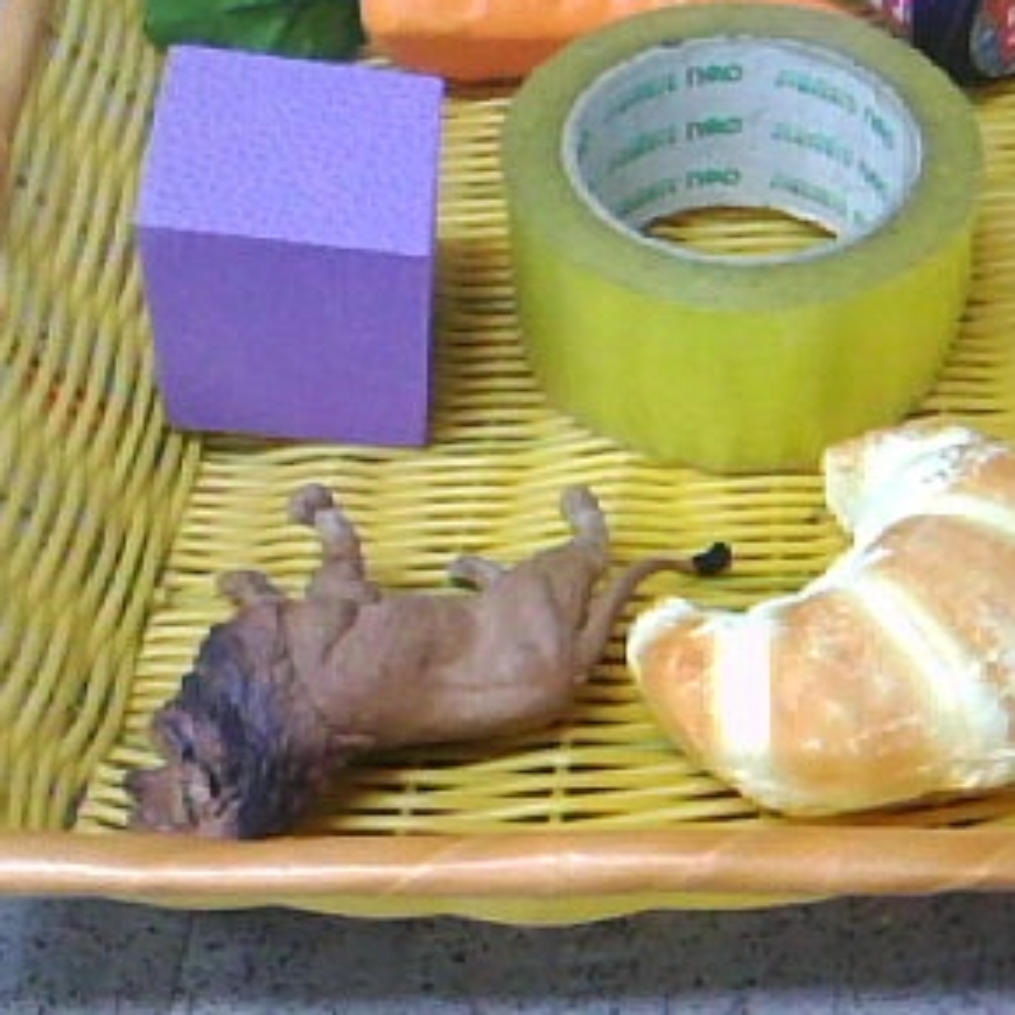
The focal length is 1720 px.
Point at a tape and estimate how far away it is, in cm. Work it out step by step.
Location: (708, 358)
Opposite edges: (512, 238), (971, 238)
Size in pixels = 971 - 512 = 459 px
True size ≈ 10.0 cm
Distance from the camera = focal length · true size / size in pixels = 1720 · 10.0 / 459 = 37.5 cm
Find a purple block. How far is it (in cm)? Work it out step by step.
Location: (288, 183)
Opposite edges: (277, 436), (294, 62)
Size in pixels = √((294 - 277)² + (436 - 62)²) = 374 px
True size ≈ 8.1 cm
Distance from the camera = focal length · true size / size in pixels = 1720 · 8.1 / 374 = 37.3 cm
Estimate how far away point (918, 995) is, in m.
0.334
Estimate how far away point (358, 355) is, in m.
0.380
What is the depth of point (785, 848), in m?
0.274
